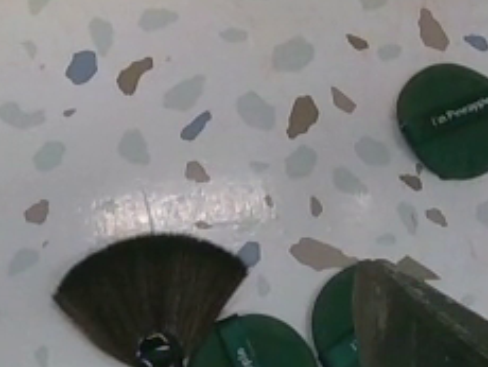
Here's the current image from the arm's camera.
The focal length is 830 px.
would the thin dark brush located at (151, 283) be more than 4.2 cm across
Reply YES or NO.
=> YES
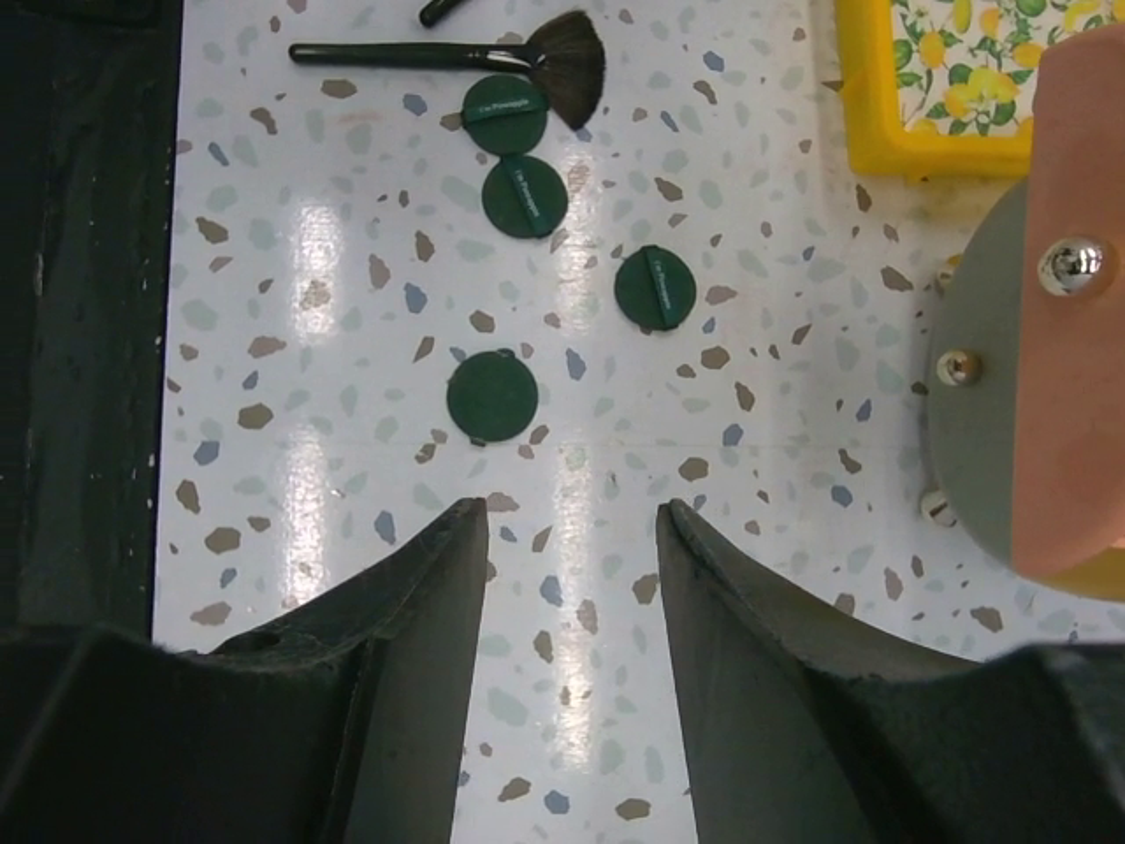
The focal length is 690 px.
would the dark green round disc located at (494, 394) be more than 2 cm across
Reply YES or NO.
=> YES
